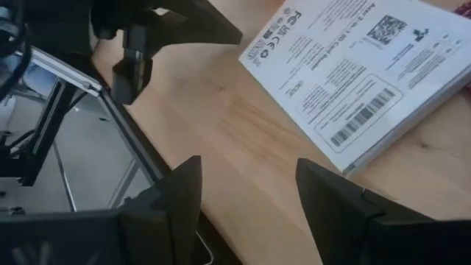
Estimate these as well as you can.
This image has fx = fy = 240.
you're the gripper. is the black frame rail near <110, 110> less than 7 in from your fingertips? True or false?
False
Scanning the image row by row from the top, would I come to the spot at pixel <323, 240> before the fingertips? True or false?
False
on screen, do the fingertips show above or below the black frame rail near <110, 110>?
Below
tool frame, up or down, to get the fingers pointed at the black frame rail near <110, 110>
Down
